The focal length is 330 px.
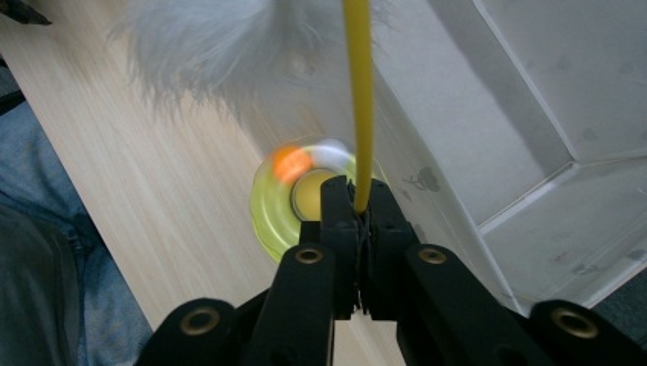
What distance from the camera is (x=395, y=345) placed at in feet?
1.27

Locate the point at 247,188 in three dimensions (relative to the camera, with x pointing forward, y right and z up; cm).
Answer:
(39.1, -8.8, -0.7)

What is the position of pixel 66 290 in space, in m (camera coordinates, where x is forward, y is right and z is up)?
(0.368, -0.287, -0.121)

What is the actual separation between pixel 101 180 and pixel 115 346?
18.9 centimetres

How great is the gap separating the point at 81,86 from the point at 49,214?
15.9cm

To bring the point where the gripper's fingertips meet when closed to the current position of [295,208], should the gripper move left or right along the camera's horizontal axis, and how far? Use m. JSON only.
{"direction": "left", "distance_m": 0.024}

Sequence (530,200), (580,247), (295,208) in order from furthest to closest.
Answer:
(530,200)
(580,247)
(295,208)

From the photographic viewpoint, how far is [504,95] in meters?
0.43

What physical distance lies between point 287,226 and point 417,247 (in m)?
0.11

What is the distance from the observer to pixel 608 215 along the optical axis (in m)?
0.29

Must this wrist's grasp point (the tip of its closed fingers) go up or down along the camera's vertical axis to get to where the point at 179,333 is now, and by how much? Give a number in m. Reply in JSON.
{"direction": "down", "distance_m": 0.018}

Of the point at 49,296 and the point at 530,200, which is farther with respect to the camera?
the point at 530,200

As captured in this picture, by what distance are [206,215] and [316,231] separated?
31.7 cm

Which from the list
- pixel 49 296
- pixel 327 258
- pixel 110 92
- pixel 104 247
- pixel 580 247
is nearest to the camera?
pixel 327 258

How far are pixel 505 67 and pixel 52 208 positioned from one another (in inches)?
23.64

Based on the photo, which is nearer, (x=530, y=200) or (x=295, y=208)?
(x=295, y=208)

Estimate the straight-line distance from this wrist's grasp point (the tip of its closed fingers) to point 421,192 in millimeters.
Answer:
140

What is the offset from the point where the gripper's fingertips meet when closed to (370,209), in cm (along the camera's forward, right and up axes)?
(-2.0, 0.4, -0.1)

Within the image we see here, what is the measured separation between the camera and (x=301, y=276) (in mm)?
67

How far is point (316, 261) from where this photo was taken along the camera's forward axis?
72 millimetres

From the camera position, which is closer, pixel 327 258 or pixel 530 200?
pixel 327 258

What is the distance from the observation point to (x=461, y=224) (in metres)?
0.22

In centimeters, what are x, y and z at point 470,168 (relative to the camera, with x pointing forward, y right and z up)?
(41.7, 18.6, 1.8)

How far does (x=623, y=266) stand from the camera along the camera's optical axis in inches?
8.67

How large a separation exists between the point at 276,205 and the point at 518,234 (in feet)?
0.98

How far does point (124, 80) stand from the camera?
1.289ft

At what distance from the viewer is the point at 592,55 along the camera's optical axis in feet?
1.17
